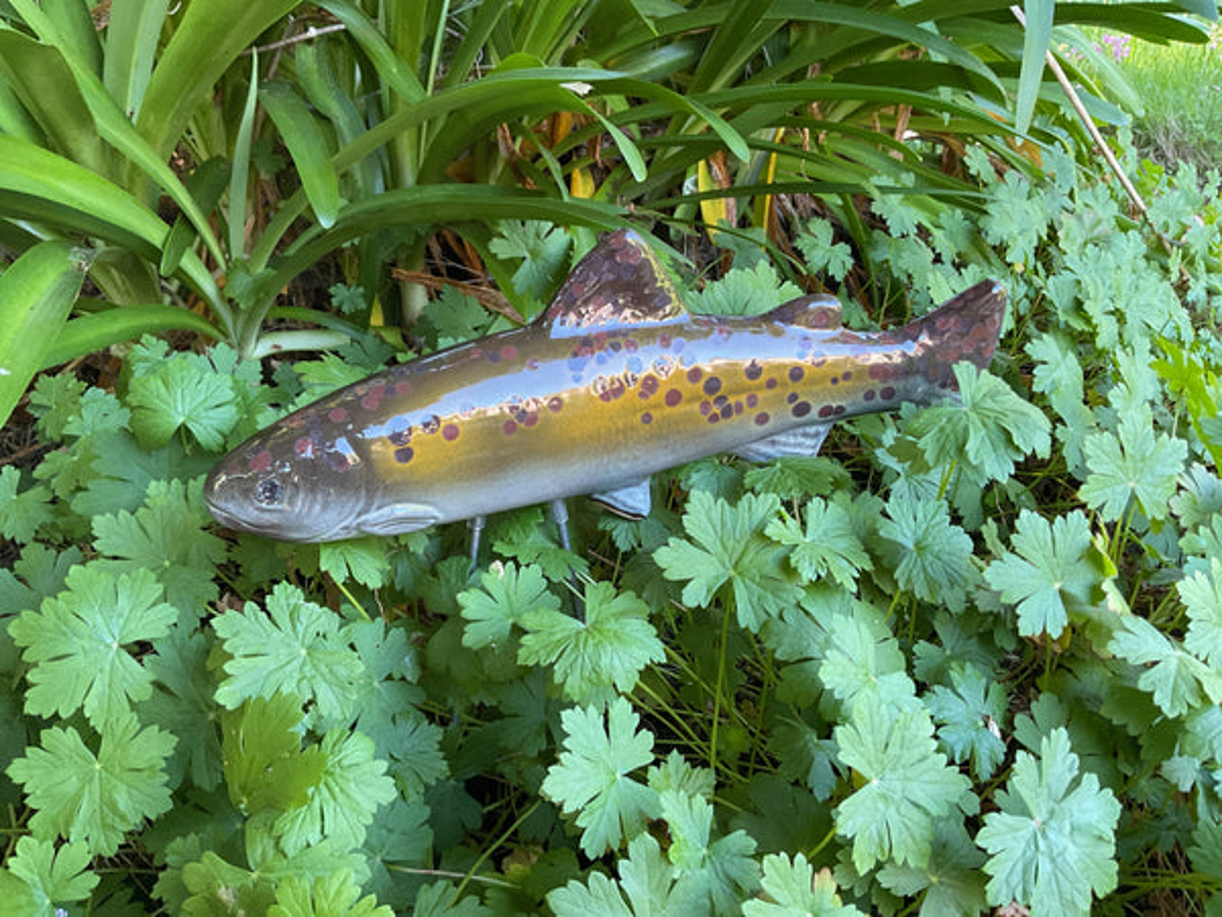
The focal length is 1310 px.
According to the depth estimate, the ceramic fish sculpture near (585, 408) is 70.8 centimeters from the camera.
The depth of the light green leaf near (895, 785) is 63.4 centimeters.
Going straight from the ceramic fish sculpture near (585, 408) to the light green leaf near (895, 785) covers 25.0 centimeters.
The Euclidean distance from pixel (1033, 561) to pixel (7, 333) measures 60.2 centimeters.
